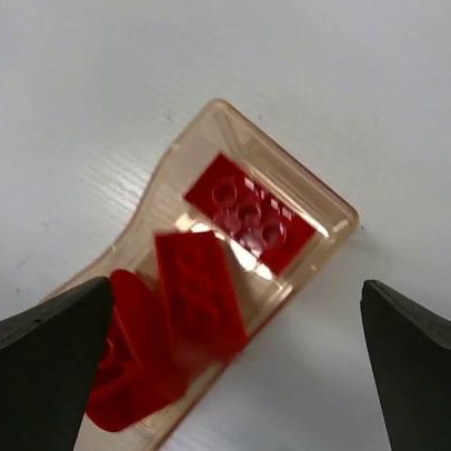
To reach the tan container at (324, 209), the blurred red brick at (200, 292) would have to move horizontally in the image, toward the right.
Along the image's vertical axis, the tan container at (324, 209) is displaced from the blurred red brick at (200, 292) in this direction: up.
